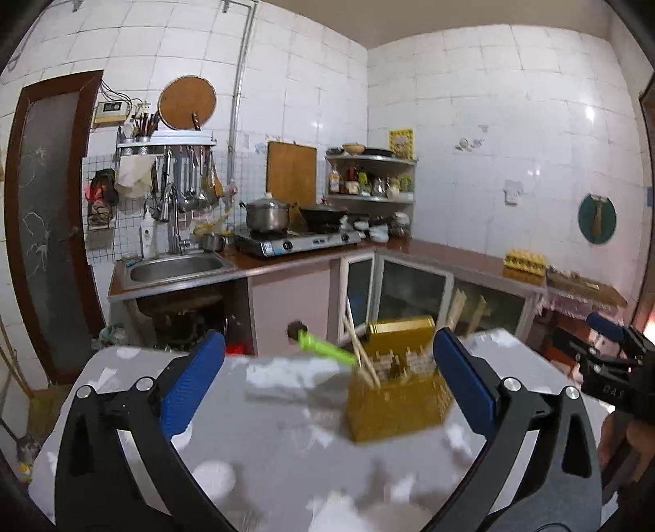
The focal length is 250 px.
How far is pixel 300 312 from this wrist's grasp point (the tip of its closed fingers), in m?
1.297

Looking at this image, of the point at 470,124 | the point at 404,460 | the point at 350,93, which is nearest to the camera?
the point at 404,460

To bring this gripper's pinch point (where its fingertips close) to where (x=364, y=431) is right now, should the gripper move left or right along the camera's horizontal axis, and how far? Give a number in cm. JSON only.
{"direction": "right", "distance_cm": 5.0}

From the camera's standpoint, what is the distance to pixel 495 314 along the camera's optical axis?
3.826ft

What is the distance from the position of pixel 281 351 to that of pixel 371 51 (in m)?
2.857

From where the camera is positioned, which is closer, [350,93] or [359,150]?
[359,150]

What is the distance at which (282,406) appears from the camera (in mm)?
365

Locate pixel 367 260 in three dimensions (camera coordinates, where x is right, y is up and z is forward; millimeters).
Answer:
(262, 6, 1644)

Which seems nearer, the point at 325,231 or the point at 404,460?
the point at 404,460

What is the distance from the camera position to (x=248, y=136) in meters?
1.463

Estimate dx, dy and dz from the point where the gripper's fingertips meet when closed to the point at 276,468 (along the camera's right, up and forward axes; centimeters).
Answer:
(-6.8, -24.1, 11.6)

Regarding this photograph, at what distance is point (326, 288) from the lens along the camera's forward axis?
149.7 cm

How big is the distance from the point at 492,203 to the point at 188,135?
2042mm

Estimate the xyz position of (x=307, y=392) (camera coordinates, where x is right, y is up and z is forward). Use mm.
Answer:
(-35, -230, 401)

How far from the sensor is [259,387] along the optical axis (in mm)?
399

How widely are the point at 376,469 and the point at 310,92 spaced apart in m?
2.173

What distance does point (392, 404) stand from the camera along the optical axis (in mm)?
279

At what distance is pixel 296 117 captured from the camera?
1.668 metres

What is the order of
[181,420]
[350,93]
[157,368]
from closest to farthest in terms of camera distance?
[181,420]
[157,368]
[350,93]

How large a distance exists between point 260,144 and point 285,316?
113.0 centimetres

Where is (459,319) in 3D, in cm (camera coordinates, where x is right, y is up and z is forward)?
(78.4, -35.0, 133.4)

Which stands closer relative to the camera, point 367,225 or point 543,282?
point 543,282

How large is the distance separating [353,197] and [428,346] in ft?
5.476

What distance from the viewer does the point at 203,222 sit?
136.8cm

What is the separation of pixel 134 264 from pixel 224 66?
1329 mm

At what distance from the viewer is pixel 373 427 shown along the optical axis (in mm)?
287

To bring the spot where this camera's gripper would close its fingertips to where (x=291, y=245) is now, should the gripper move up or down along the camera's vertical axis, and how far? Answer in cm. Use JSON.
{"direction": "up", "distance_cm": 11.2}
